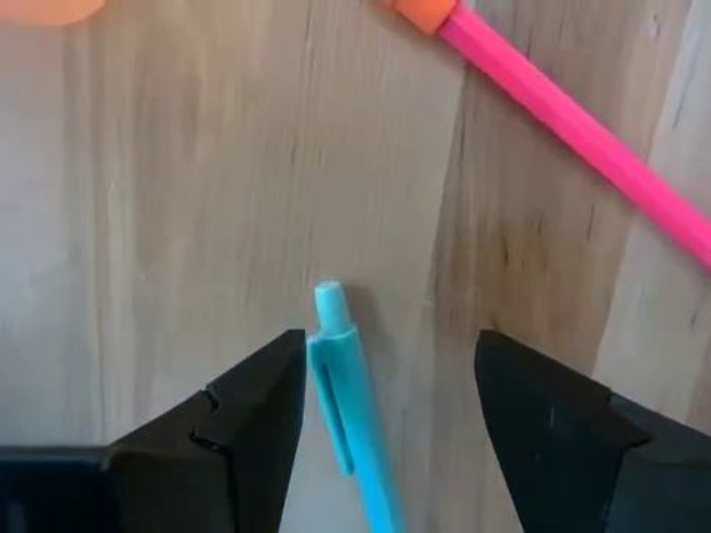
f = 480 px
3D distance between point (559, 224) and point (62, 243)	12 cm.
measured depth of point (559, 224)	11 cm.
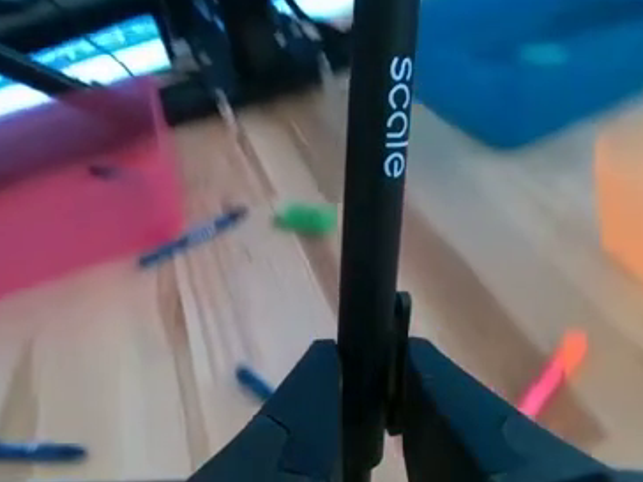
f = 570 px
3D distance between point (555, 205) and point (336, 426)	35 cm.
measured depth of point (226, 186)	48 cm.
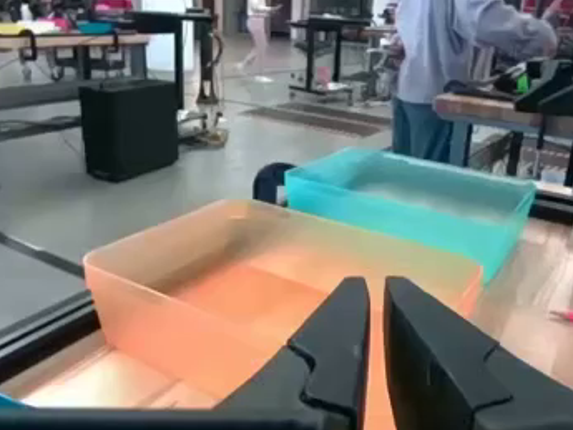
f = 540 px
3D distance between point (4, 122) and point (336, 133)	244 cm.
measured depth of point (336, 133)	457 cm.
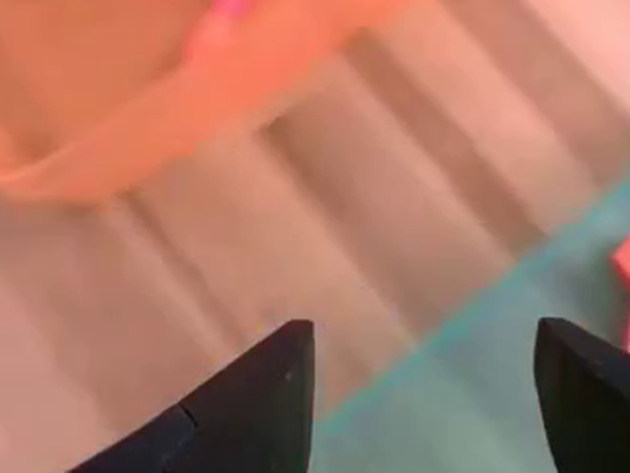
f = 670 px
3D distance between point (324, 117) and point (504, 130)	7 cm.
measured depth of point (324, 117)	23 cm.
